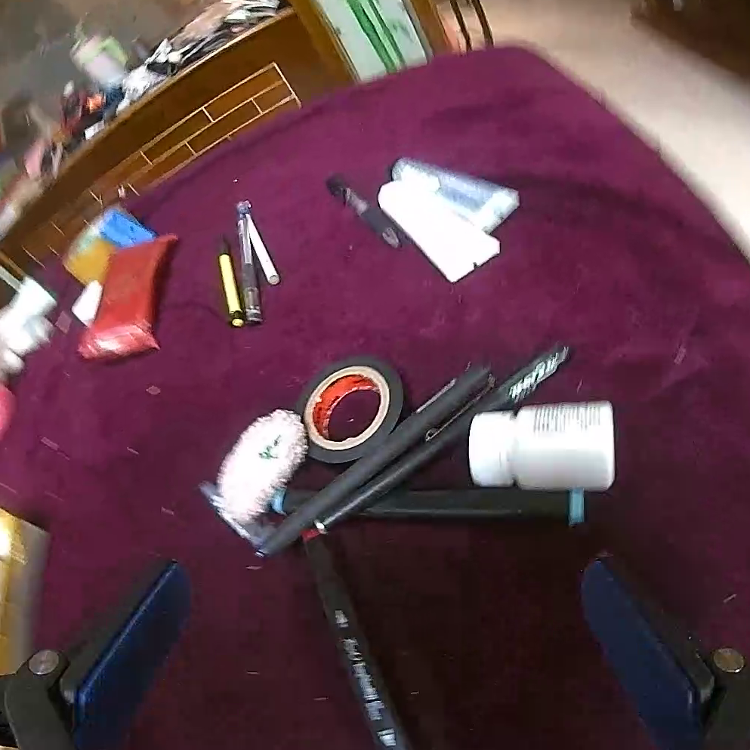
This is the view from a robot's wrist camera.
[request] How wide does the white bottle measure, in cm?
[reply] Approx. 3.4 cm
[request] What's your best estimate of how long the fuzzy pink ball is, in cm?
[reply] Approx. 6.2 cm
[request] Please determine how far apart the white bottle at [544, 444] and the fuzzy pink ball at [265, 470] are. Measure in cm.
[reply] Approx. 12.9 cm
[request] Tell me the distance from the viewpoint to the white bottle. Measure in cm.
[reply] Approx. 17.2 cm
